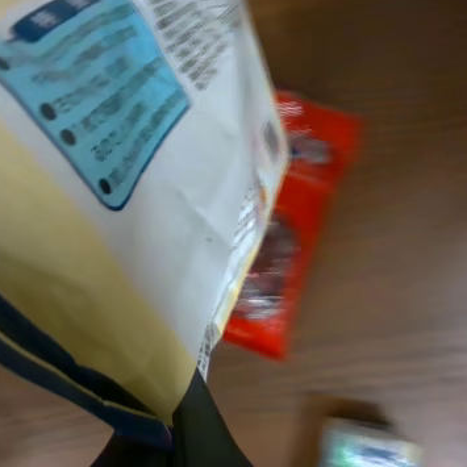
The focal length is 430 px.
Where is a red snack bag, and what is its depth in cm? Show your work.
Position in the image: (322, 130)
Edges: (264, 354), (320, 106)
Size in pixels = √((320 − 264)² + (354 − 106)²) = 254 px
Physical size ≈ 16.8 cm
Depth = focal length × physical size ÷ size in pixels = 430 × 16.8 ÷ 254 = 28.4 cm
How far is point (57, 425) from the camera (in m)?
0.322
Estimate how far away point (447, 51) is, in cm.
27.4
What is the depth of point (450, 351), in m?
0.296
